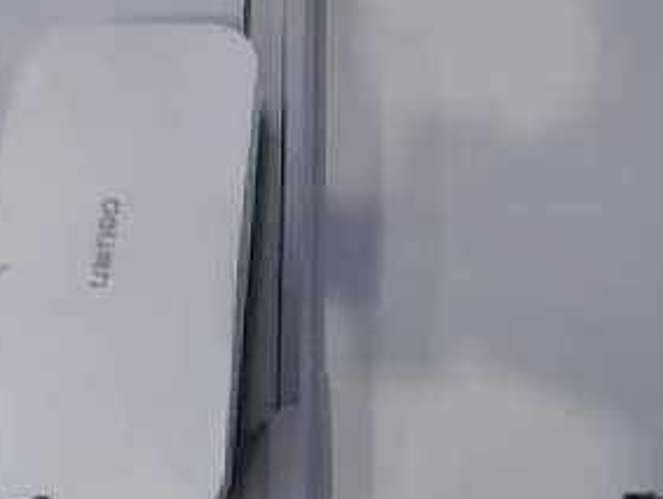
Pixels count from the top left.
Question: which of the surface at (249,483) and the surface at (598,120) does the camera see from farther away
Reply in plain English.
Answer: The surface at (598,120), I'd say.

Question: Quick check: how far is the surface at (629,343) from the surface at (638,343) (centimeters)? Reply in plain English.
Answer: They're about 0.2 cm apart.

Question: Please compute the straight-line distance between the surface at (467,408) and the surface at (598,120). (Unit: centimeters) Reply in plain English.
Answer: ~9.1 cm

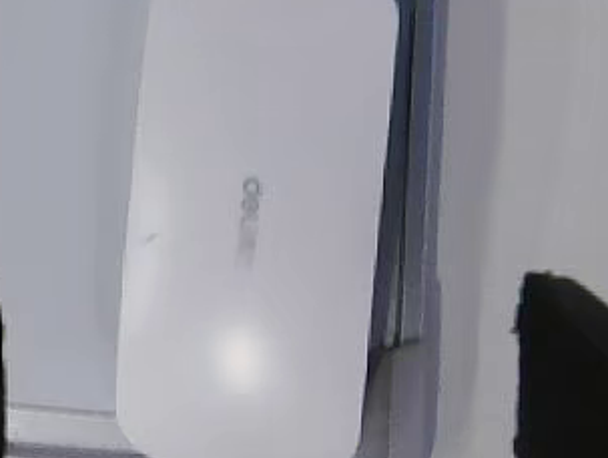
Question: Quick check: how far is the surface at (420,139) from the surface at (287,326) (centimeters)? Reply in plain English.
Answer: They're about 6.0 cm apart.

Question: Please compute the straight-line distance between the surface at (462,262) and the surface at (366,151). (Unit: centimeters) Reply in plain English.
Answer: ~5.7 cm

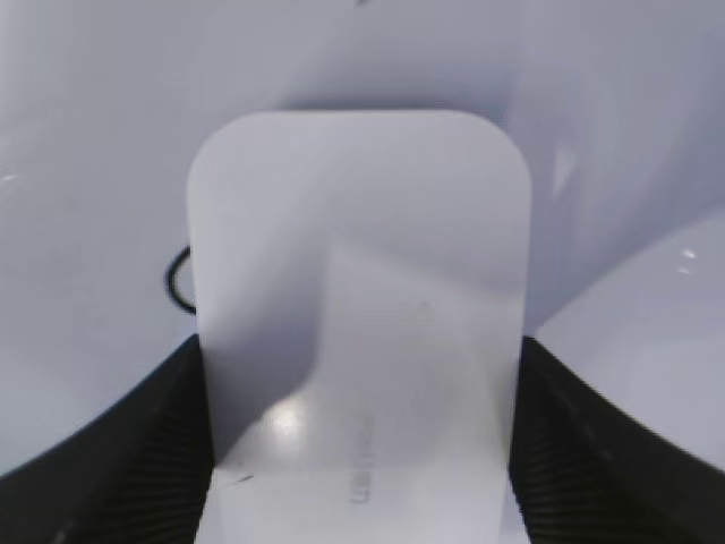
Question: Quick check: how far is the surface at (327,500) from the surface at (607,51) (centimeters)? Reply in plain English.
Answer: They're about 10.8 cm apart.

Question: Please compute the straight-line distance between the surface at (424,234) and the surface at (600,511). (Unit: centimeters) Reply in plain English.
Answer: ~5.0 cm

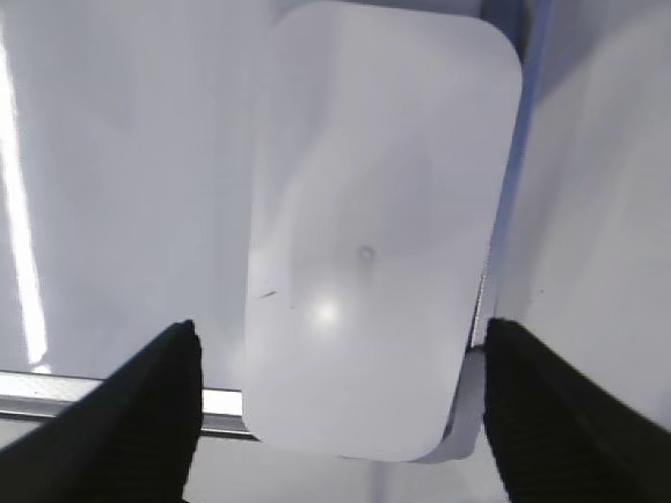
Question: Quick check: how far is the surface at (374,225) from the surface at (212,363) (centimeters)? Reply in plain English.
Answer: They're about 9.1 cm apart.

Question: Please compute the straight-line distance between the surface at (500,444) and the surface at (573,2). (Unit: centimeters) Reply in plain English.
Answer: ~12.1 cm

